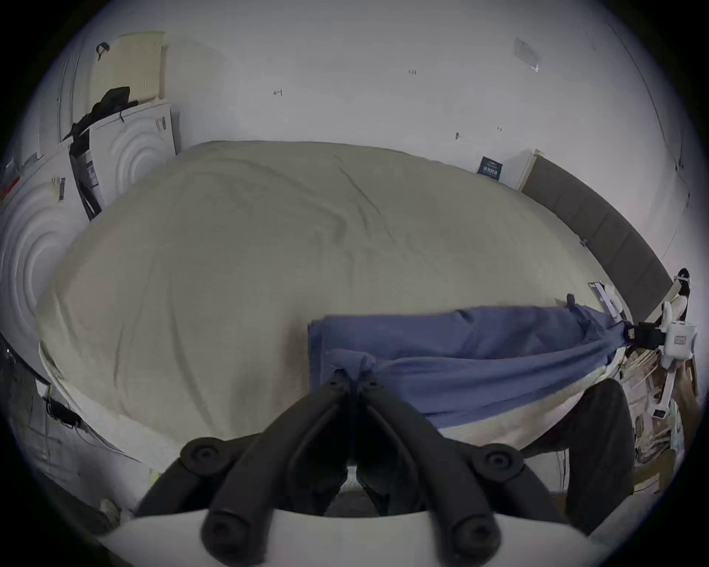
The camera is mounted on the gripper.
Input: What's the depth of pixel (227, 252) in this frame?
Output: around 0.258 m
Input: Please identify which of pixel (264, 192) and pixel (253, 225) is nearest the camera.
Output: pixel (253, 225)
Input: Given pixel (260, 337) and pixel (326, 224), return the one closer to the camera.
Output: pixel (260, 337)
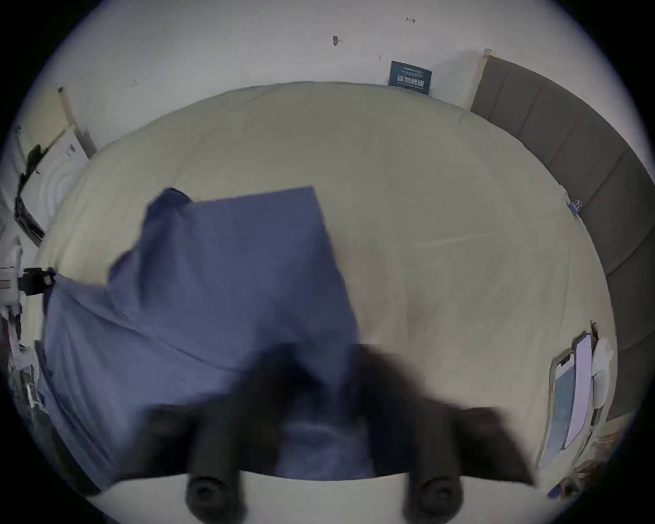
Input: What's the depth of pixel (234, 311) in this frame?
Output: around 0.168 m
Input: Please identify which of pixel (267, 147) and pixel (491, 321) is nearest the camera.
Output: pixel (491, 321)
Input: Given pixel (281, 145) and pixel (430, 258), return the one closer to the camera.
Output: pixel (430, 258)
